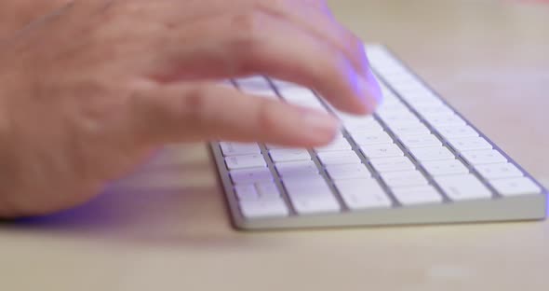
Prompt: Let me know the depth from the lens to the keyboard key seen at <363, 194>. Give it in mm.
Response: Around 373 millimetres.

